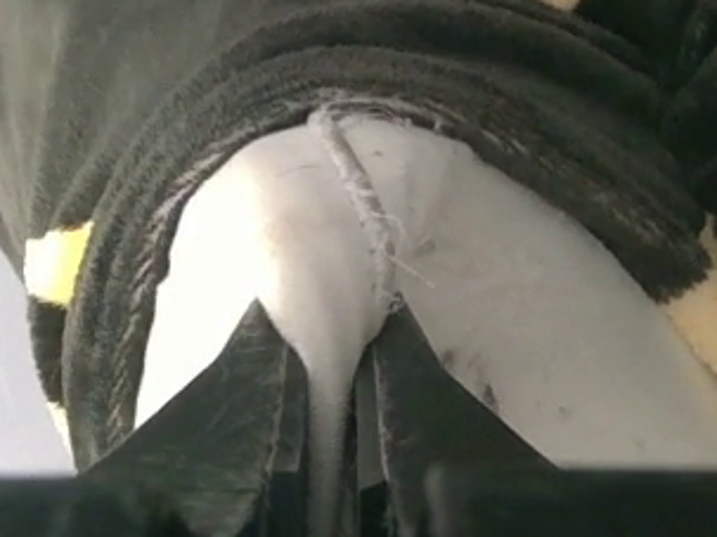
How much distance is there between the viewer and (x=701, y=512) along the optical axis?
0.03 meters

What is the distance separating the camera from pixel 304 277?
4.92 inches

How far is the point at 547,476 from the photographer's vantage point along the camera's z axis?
0.03 m

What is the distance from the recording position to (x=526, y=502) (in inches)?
1.35

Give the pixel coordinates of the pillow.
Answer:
(526, 306)

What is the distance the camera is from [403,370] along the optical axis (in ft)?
0.34

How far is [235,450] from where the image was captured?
3.32 inches

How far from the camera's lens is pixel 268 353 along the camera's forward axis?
0.11 metres

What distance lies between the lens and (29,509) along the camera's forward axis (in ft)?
0.11
